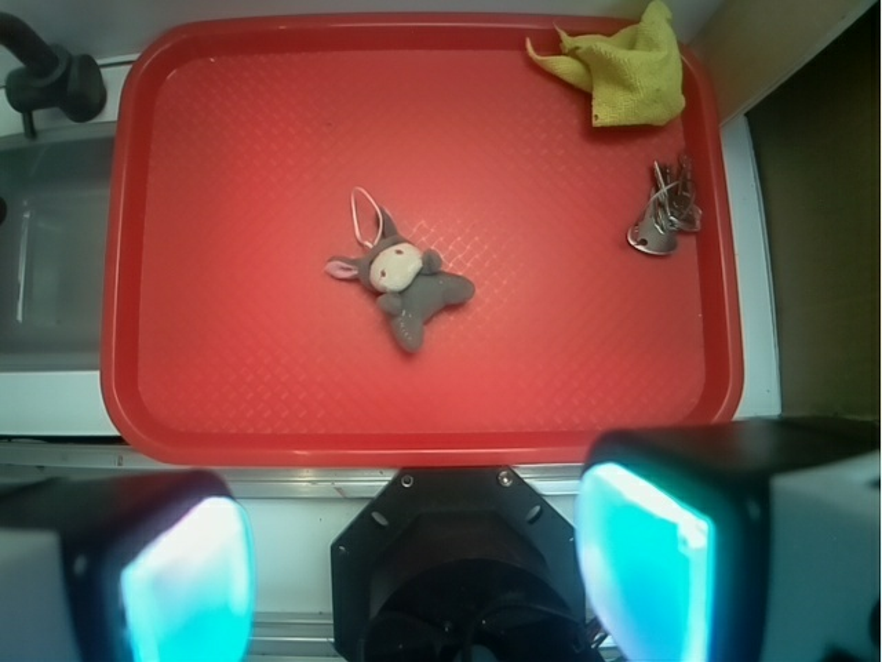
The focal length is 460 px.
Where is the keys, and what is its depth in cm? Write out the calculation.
Pixel: (662, 213)
Endpoints: (649, 198), (701, 218)
Apparent size = √((701 − 649)² + (218 − 198)²) = 56 px
Physical size ≈ 3.6 cm
Distance = focal length × physical size / apparent size = 460 × 3.6 / 56 = 29.6 cm
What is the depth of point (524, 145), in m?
0.309
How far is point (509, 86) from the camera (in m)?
0.313
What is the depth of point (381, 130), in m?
0.308
